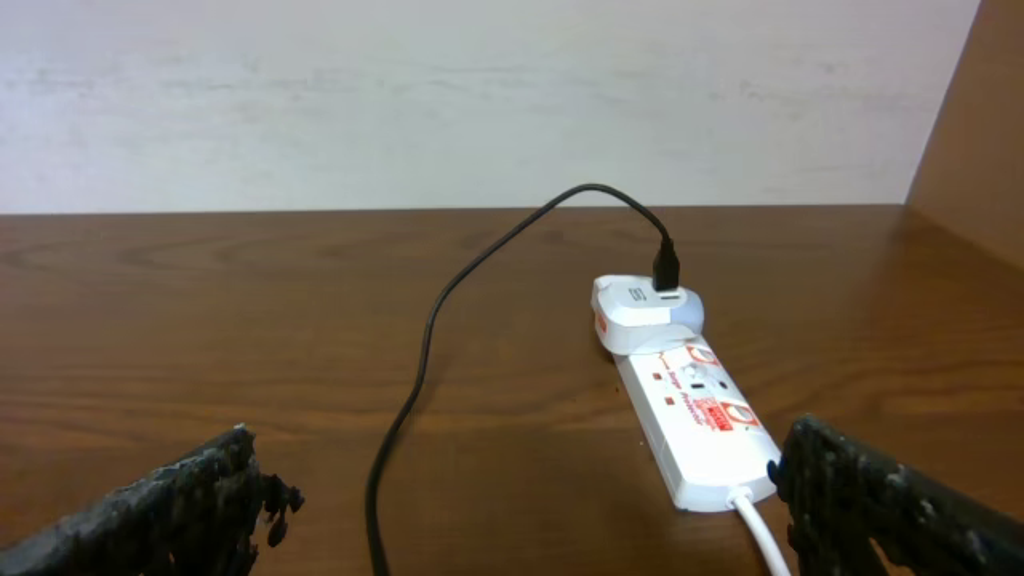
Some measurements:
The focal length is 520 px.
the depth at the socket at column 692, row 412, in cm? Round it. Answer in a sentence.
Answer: Measured from the camera, the socket at column 692, row 412 is 30 centimeters away.
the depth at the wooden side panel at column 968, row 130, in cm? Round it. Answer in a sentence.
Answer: The distance from the camera to the wooden side panel at column 968, row 130 is 56 centimeters.
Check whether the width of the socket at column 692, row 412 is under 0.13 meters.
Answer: Yes
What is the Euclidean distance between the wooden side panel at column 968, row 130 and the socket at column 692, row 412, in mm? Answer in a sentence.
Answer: The real-world distance between the wooden side panel at column 968, row 130 and the socket at column 692, row 412 is approximately 532 millimeters.
